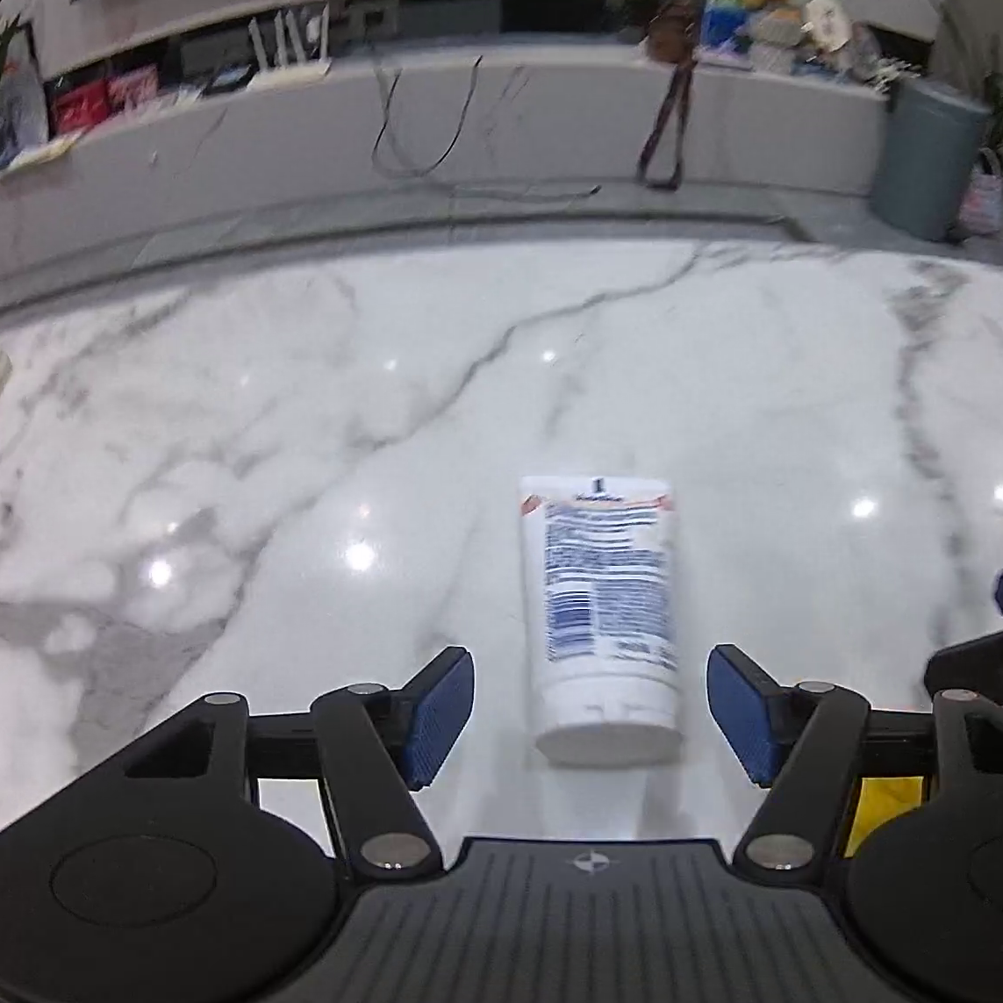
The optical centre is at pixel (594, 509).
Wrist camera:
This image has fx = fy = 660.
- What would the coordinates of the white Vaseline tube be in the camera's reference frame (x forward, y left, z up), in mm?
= (180, -4, -47)
